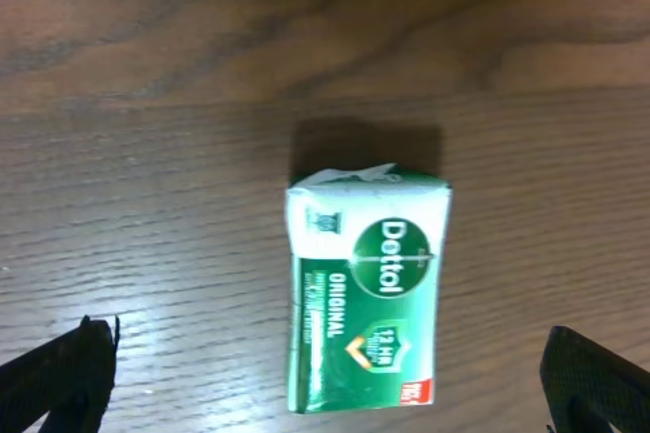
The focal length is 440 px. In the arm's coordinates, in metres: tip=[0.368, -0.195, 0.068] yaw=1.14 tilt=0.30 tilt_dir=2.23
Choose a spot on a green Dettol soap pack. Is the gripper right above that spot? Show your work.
Green Dettol soap pack: pixel (367, 215)
Going straight down, the gripper lands at: (304, 279)
Error right in the image ≈ 0.020 m
Error up in the image ≈ 0.021 m
Image right, in the arm's axes = (cos(yaw), sin(yaw)) = (cos(1.14), sin(1.14)) = (0.418, 0.909)
Image up, in the arm's axes = (-sin(yaw), cos(yaw)) = (-0.909, 0.418)
Move = error right × image right + error up × image up = 0.020 × (0.418, 0.909) + 0.021 × (-0.909, 0.418) = (-0.011, 0.027) m
New position = tip + move = (0.368, -0.195) + (-0.011, 0.027) = (0.357, -0.168) m
Distance to move = √((-0.011)² + 0.027²) = 0.029 m
Lined up (within 0.02 m)? 0.029 ≥ 0.02, so no
